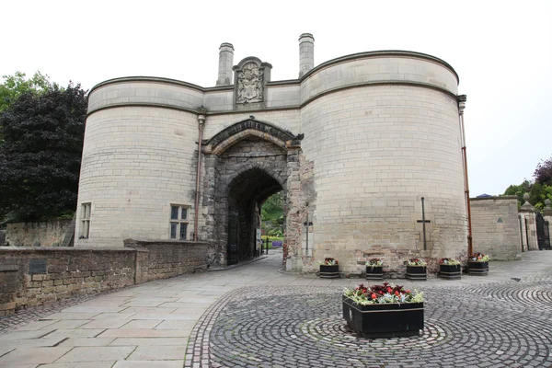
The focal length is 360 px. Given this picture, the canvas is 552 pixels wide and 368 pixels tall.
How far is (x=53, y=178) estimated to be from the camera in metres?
19.1

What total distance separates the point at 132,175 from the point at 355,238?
8.57m

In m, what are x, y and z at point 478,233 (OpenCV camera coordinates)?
(10.14, 2.46, 18.00)

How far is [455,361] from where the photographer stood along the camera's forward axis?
3.89 m

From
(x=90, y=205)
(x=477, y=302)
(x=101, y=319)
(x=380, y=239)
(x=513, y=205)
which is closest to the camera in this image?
(x=101, y=319)

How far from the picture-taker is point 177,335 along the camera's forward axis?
4.96 metres

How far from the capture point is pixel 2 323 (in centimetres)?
562

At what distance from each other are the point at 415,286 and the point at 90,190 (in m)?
12.1

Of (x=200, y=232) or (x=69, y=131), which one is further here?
(x=69, y=131)

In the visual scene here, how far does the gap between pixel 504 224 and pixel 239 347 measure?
17.6 m

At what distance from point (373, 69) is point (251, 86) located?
514cm

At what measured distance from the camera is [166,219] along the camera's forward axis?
13766 mm

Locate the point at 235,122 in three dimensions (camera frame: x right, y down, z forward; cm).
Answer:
(-163, -249, 1463)

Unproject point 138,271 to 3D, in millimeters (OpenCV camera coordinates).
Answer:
(-3779, 2414, 9891)

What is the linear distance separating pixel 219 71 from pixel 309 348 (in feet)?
45.3

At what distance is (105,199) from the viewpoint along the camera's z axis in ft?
44.8

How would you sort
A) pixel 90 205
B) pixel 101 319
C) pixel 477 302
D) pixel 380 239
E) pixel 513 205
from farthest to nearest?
pixel 513 205 > pixel 90 205 > pixel 380 239 > pixel 477 302 > pixel 101 319

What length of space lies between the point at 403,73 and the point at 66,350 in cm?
1170

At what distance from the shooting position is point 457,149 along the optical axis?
1239 centimetres

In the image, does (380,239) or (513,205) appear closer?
(380,239)

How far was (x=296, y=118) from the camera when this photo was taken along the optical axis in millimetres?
14164

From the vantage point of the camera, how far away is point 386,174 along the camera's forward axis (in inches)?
447

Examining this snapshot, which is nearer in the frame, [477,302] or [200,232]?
[477,302]
